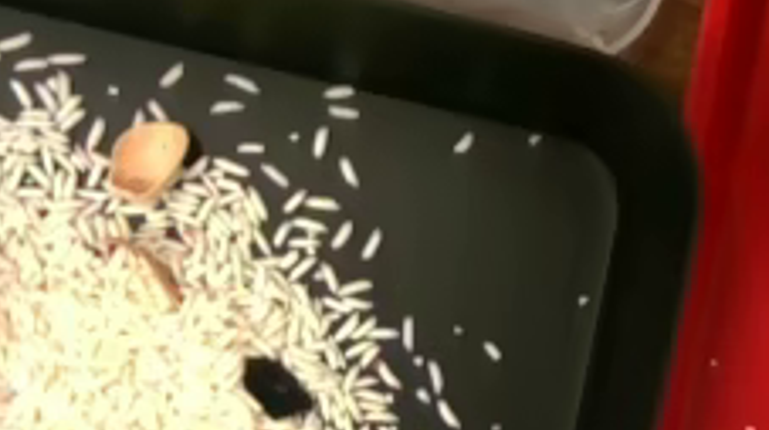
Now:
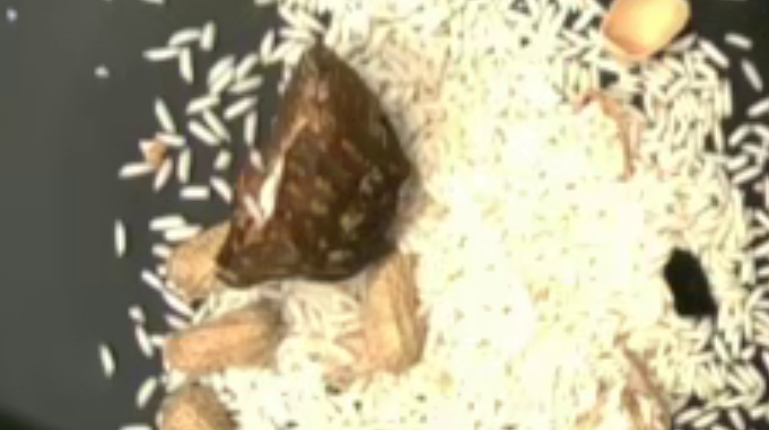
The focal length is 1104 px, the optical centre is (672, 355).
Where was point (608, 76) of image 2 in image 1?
[135, 219]
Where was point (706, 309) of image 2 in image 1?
[304, 405]
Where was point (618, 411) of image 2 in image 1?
out of view
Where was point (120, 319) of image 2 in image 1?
out of view
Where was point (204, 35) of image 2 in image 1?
out of view
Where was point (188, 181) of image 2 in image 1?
out of view
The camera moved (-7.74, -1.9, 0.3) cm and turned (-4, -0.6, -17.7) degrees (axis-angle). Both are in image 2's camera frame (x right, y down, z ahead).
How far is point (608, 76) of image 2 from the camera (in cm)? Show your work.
Same point in image 1: (135, 219)
Lens distortion: small
Corrected for the turn = (135, 219) rotated by (4, 0.6, 17.7) degrees = (220, -16)
Parallax in x = 220 - 608 = -388 px
Pixels from centre = 220 - 672 = -452 px
Depth = (focal length * move right - pixels from centre * move ahead) / parallax = (1104 * (-7.74) - (-452) * 0.3) / (-388) = (-8544.96 - (-135.6)) / (-388) = -8409.36 / (-388) = 21.7 cm
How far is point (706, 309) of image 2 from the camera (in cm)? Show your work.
Same point in image 1: (304, 405)
Lens distortion: small
Corrected for the turn = (304, 405) rotated by (4, 0.6, 17.7) degrees = (330, 217)
Parallax in x = 330 - 706 = -376 px
Pixels from centre = 330 - 672 = -342 px
Depth = (focal length * move right - pixels from centre * move ahead) / parallax = (1104 * (-7.74) - (-342) * 0.3) / (-376) = (-8544.96 - (-102.6)) / (-376) = -8442.36 / (-376) = 22.5 cm
